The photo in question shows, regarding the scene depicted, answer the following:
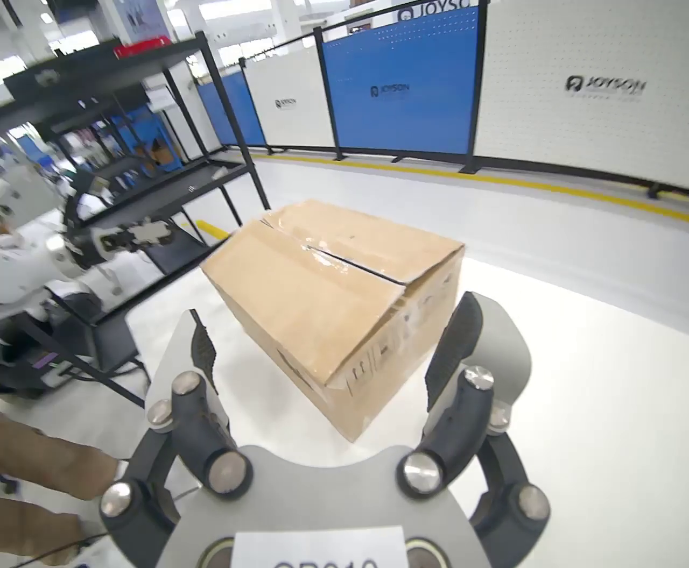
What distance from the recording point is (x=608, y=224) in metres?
1.35

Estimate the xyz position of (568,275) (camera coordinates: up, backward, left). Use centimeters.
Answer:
(3.6, -118.4, -110.7)

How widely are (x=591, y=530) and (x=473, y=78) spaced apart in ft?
7.84

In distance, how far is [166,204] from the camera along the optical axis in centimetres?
70.4

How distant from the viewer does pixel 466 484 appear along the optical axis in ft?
0.89

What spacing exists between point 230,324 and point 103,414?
98.5cm

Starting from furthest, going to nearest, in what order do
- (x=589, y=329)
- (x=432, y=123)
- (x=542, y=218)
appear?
1. (x=432, y=123)
2. (x=542, y=218)
3. (x=589, y=329)

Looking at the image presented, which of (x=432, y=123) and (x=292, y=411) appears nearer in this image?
(x=292, y=411)

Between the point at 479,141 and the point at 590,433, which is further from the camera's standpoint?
the point at 479,141

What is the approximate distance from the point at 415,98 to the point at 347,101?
709 mm

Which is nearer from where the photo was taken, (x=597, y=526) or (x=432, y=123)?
(x=597, y=526)

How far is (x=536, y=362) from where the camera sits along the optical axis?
1.124 feet

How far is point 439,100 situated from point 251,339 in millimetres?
2356

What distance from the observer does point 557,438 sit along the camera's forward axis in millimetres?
279

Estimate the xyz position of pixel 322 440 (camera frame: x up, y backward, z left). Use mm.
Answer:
(-207, -338, 20)

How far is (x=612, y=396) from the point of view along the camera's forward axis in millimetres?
291

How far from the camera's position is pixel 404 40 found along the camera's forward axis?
1837 mm

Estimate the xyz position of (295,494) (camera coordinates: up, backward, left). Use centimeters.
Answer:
(-4.6, -5.6, 0.9)

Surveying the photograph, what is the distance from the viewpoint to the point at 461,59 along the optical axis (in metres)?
1.71

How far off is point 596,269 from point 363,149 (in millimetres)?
2247

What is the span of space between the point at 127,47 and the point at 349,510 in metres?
1.01

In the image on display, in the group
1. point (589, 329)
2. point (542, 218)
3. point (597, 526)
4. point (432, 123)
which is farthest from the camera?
point (432, 123)

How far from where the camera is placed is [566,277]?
1.18m
